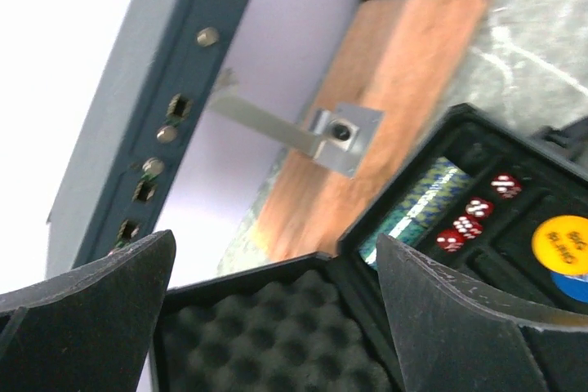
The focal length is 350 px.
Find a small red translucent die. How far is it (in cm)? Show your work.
Pixel: (465, 224)
Edge pixels: (458, 217), (477, 235)
Apparent size = √((477 - 458)² + (235 - 217)²) = 26 px
Actual size ≈ 2.4 cm
Distance from the camera = focal length × actual size / apparent size = 350 × 2.4 / 26 = 32.3 cm
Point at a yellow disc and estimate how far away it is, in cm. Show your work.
Pixel: (571, 241)
Edge pixels: (572, 216), (572, 274)
Apparent size = 274 - 216 = 58 px
Actual size ≈ 4.7 cm
Distance from the camera = focal length × actual size / apparent size = 350 × 4.7 / 58 = 28.4 cm
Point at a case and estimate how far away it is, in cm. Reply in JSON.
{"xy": [278, 327], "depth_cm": 36.3}
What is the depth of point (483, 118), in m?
0.332
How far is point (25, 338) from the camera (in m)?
0.066
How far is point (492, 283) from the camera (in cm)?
32.2
